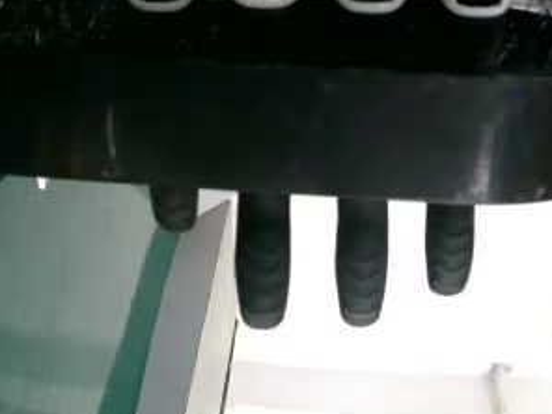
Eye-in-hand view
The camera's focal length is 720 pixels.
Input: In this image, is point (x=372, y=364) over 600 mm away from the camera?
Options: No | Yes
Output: Yes
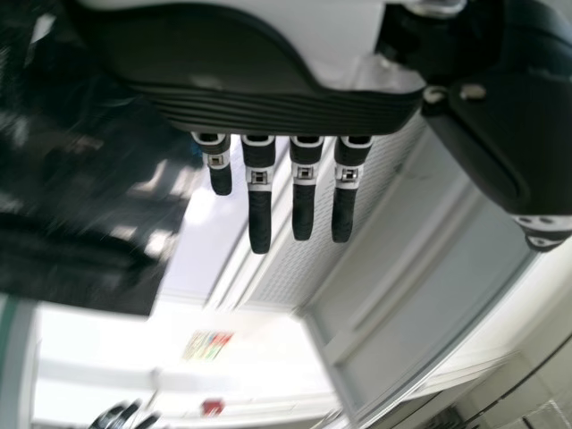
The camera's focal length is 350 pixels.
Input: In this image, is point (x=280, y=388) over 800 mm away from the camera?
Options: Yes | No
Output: Yes
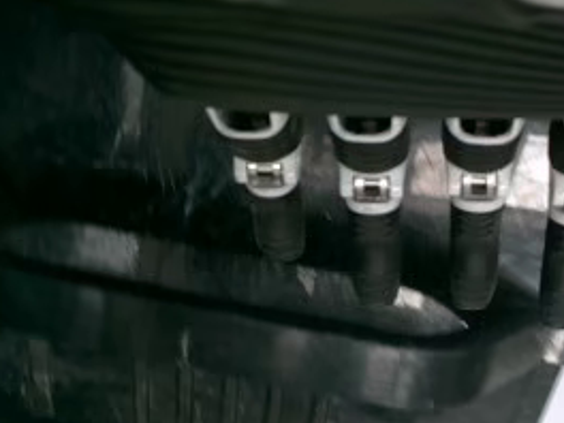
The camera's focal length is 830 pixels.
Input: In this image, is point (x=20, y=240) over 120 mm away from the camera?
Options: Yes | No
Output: Yes
